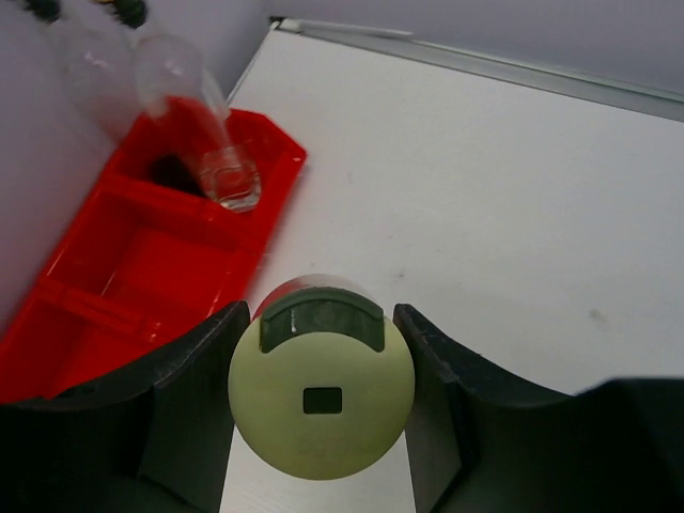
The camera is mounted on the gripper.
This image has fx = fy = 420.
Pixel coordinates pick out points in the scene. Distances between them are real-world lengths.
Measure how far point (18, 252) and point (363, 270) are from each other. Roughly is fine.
326mm
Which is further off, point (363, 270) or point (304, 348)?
point (363, 270)
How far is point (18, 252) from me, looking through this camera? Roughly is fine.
376mm
